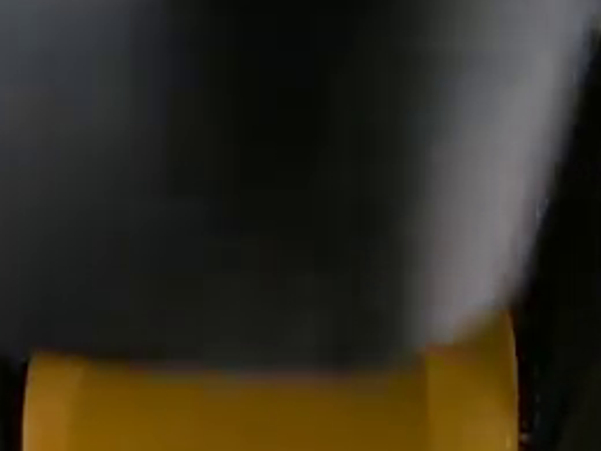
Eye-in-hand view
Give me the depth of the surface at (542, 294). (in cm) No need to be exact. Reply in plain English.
Measured from the camera, the surface at (542, 294) is 11 cm away.
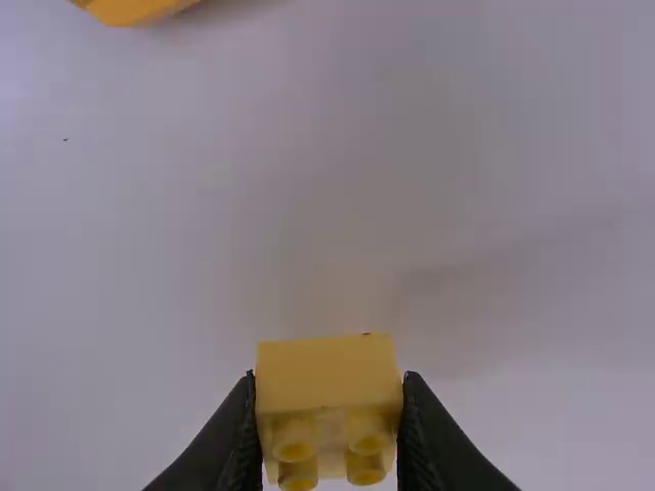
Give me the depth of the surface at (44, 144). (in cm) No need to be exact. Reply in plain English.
Measured from the camera, the surface at (44, 144) is 11 cm away.
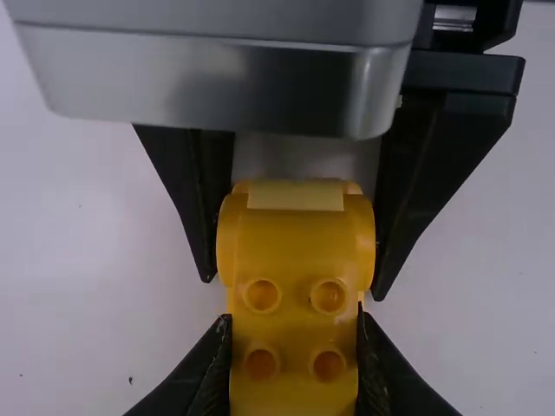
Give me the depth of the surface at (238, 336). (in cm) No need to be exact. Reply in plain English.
Measured from the camera, the surface at (238, 336) is 8 cm away.
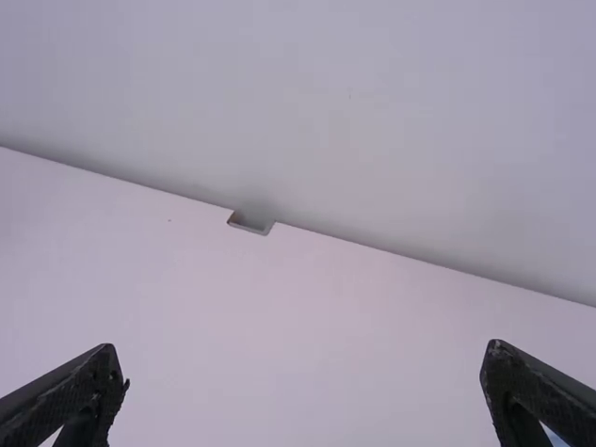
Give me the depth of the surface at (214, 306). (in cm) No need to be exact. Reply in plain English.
Measured from the camera, the surface at (214, 306) is 43 cm away.
